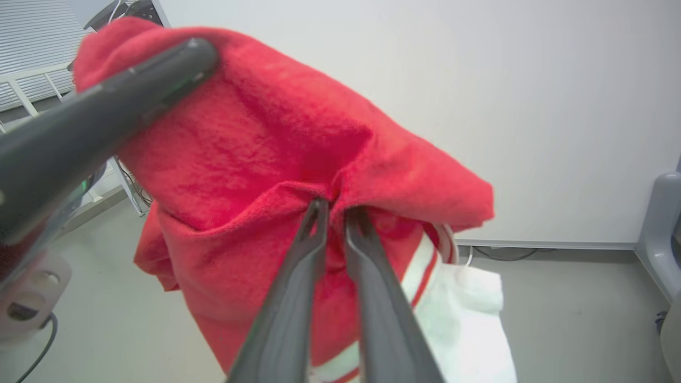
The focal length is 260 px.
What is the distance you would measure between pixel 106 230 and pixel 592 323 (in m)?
1.88

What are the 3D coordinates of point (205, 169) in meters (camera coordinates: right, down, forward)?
(-0.044, -0.006, 0.085)

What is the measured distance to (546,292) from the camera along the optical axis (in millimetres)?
542

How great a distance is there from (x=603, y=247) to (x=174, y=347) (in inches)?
42.84

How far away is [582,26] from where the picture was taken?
357 millimetres

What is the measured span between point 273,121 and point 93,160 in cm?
4.7

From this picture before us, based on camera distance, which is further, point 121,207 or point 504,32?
point 121,207

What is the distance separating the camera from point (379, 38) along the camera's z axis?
1.541 ft

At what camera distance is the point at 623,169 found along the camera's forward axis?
0.43 metres

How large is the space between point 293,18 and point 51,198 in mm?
560

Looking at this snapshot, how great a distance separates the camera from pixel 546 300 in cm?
52.9

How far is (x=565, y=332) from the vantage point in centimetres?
46.7

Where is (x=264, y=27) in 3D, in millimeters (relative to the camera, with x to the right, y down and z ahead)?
(-154, -338, 539)

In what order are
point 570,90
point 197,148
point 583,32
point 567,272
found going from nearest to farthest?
point 197,148, point 583,32, point 570,90, point 567,272

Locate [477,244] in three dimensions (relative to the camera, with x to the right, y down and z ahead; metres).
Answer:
(0.341, 0.137, 0.632)

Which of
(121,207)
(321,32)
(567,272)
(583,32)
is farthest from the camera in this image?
(121,207)

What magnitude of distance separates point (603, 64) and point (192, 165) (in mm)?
562

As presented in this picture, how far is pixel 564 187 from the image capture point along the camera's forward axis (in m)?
0.48

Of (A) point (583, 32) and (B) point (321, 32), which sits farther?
(B) point (321, 32)

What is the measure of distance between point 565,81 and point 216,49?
531 mm

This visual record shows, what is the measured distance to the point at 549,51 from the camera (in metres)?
0.39

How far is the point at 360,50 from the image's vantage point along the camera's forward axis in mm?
492

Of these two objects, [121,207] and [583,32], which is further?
[121,207]
